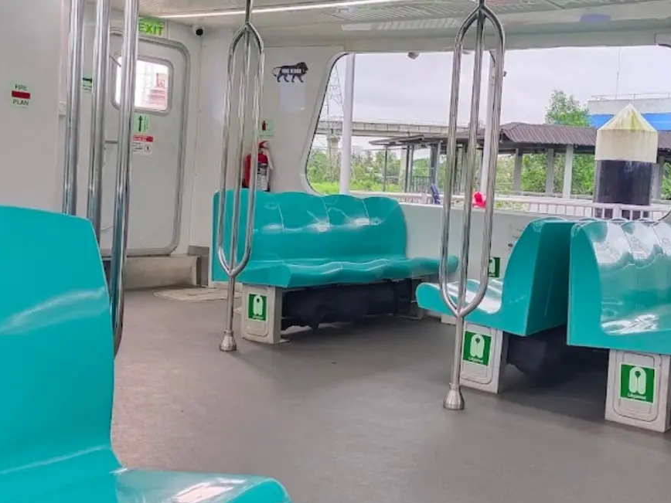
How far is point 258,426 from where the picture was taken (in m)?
3.40

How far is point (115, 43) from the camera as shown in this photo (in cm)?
664

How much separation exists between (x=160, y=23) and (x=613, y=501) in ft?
18.3

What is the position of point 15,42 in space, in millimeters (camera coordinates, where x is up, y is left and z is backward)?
(1227, 1870, -4844)

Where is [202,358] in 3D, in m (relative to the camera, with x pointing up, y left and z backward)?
(-0.59, 0.73, -4.59)

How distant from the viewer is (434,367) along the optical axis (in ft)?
15.3

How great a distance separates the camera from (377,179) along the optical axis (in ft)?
23.6

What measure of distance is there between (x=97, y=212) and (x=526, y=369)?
303 cm

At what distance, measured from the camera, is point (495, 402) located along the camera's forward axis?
158 inches

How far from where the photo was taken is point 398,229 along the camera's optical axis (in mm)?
6488

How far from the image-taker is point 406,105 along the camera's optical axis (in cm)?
693

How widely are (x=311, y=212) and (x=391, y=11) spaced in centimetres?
150

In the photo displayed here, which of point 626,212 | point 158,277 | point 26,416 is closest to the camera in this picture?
point 26,416

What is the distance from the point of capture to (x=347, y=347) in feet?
16.7

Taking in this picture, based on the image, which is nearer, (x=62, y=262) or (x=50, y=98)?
(x=62, y=262)

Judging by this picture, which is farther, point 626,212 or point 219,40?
point 219,40

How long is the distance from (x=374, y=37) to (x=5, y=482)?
5.73 meters

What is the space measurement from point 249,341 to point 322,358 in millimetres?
601

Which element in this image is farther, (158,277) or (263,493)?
(158,277)

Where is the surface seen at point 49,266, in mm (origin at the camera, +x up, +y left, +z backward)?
(-30, 556, -1621)

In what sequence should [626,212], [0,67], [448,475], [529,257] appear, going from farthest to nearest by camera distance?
[626,212] → [0,67] → [529,257] → [448,475]

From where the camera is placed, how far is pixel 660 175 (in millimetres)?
5646

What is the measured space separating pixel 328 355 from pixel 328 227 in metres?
1.30
